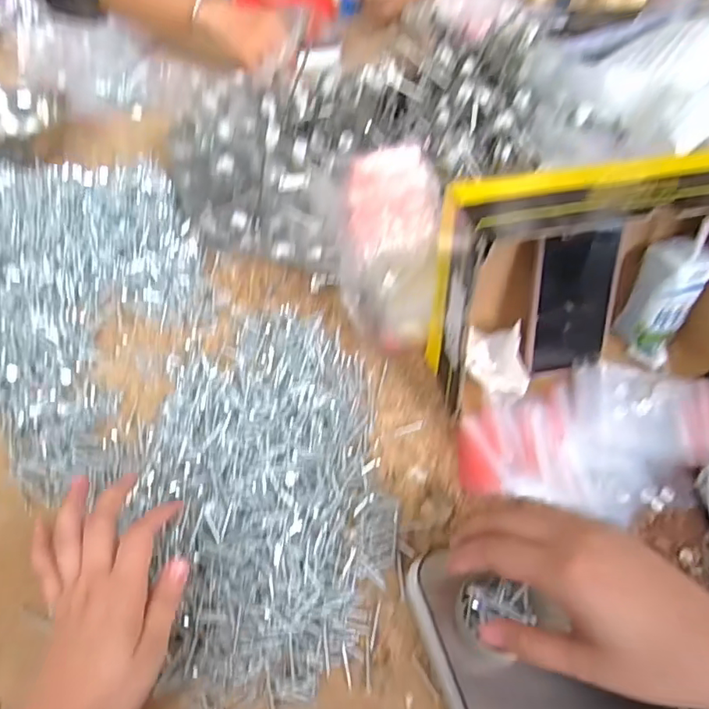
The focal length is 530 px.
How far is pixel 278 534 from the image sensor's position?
40.5 cm

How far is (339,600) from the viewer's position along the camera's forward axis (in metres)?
0.39

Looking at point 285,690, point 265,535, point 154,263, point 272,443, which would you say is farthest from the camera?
point 154,263

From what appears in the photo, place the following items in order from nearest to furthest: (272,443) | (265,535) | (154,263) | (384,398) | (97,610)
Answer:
(97,610) < (265,535) < (272,443) < (384,398) < (154,263)

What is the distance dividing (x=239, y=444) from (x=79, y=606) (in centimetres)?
18.1

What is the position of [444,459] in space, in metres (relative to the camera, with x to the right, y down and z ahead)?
(0.081, 0.096, 0.476)

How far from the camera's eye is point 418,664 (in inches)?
14.54

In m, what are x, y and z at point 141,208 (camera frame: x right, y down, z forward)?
(-0.250, -0.169, 0.621)

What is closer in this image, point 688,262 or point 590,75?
point 688,262

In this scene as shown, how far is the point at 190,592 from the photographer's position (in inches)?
15.05

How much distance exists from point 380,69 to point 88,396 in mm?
536

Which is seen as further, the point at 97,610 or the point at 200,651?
the point at 200,651

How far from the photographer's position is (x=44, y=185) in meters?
0.59

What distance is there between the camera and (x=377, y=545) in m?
0.42

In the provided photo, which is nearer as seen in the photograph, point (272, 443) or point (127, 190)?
point (272, 443)

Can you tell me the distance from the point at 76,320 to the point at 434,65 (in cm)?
52.6

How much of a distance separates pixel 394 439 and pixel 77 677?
30.2 centimetres

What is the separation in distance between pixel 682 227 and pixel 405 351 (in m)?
0.28

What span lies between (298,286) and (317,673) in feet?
1.29

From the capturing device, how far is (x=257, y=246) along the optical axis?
60.8 cm

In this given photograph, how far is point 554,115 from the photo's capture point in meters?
0.66

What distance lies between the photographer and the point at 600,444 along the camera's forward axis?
0.48 meters

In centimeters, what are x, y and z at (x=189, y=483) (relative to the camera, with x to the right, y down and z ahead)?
(-14.0, 10.9, 43.4)
